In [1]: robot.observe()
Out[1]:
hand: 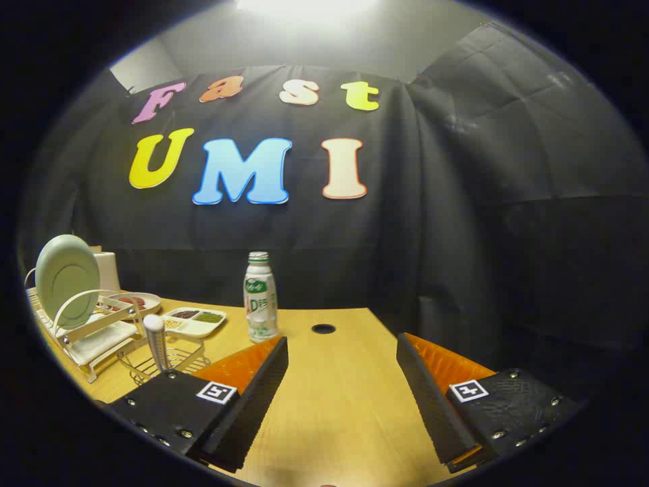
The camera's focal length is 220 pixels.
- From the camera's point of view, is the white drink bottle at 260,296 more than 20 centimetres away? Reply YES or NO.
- YES.
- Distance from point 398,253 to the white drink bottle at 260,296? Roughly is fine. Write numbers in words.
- Fifty-five centimetres.
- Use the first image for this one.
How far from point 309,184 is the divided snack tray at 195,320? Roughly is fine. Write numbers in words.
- Sixty-two centimetres.
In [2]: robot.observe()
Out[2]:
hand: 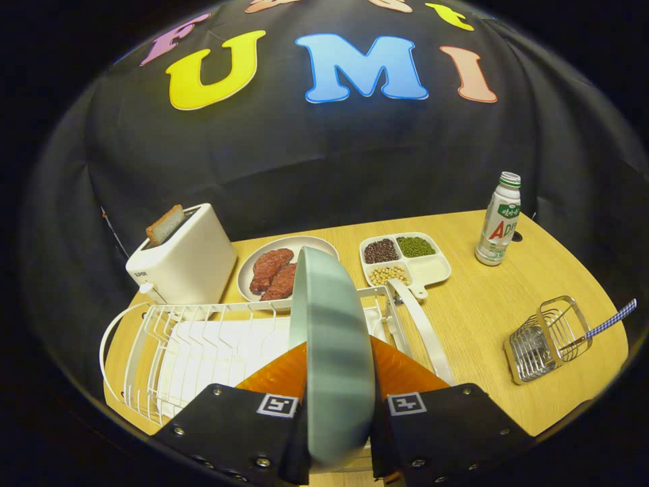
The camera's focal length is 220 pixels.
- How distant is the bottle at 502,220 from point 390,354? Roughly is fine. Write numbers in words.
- Thirty-three centimetres.
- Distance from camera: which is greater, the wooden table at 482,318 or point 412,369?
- The wooden table at 482,318.
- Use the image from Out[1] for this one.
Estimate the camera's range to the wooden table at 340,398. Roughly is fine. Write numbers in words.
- Nineteen centimetres.
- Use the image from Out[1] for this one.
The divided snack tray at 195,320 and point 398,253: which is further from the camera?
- Point 398,253.
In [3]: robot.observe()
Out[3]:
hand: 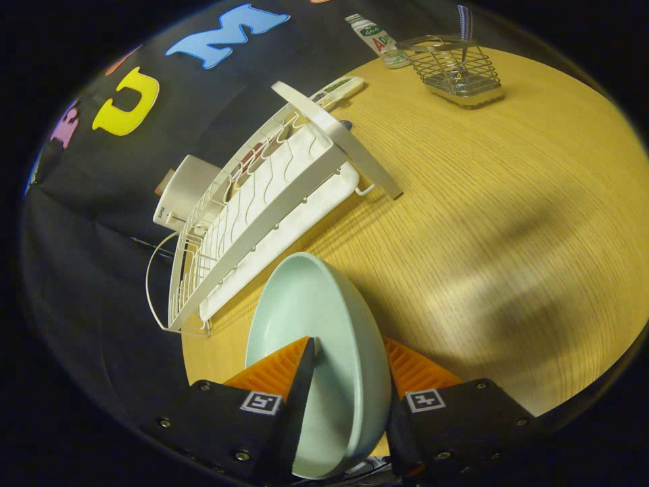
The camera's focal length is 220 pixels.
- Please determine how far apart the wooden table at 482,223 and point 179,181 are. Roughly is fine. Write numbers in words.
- Fifty-one centimetres.
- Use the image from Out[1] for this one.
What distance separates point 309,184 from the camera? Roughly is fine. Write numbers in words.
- Seventy-seven centimetres.
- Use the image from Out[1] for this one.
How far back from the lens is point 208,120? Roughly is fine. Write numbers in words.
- Seventy-one centimetres.
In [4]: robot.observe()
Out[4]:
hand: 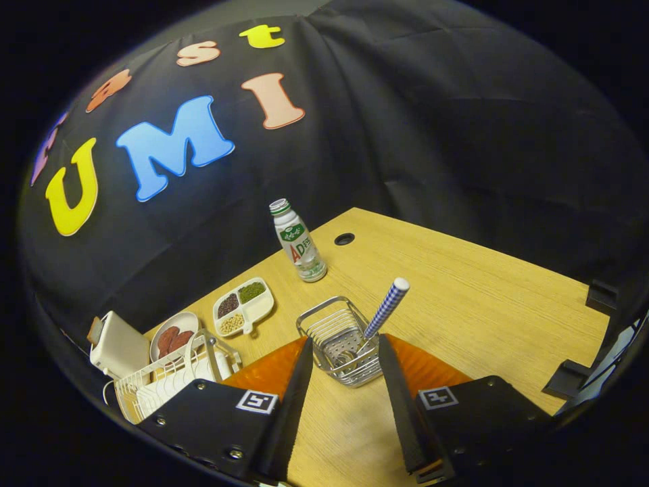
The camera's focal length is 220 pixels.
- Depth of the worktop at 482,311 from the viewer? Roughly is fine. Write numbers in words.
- Twenty-four centimetres.
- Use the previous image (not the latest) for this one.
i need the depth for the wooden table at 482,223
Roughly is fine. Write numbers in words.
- Thirteen centimetres.
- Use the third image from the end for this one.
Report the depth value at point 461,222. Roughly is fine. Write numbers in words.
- Forty-eight centimetres.
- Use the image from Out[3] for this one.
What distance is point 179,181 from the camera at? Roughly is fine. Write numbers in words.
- Thirty-eight centimetres.
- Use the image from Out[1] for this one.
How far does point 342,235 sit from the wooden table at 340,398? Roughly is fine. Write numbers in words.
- Sixty-two centimetres.
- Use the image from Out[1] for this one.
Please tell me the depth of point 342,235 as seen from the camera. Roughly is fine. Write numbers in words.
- Seventy-six centimetres.
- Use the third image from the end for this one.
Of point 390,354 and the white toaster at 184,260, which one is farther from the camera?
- The white toaster at 184,260.
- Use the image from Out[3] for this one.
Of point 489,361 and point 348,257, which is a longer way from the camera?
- Point 348,257.
